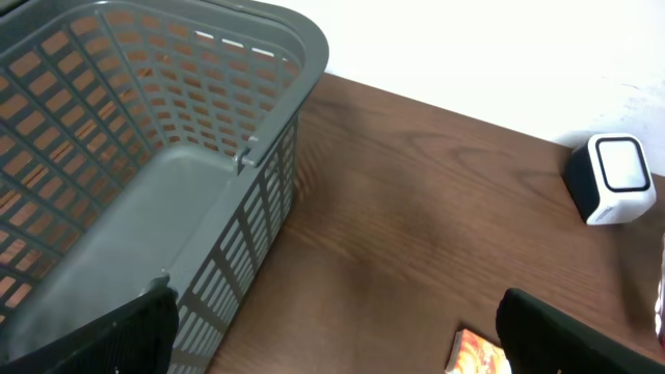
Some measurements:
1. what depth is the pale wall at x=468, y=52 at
551 mm
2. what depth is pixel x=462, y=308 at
452 mm
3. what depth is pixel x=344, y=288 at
461 mm
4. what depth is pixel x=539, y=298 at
462 mm
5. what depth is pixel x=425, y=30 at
551 mm
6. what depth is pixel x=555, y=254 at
497 mm
